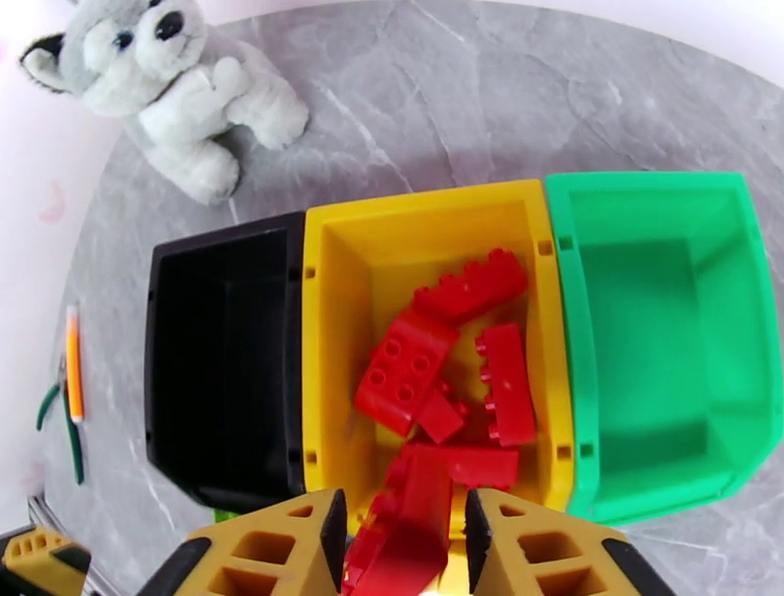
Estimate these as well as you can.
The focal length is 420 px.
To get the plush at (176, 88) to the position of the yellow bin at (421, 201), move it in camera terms 16.6 centimeters to the right, 10.0 centimeters down and 3.0 centimeters back.
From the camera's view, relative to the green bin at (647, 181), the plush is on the left.
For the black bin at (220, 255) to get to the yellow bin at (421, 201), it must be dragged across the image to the right.
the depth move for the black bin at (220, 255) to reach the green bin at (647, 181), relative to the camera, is closer
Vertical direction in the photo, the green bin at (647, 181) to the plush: up.
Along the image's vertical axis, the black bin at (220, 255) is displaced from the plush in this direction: down.
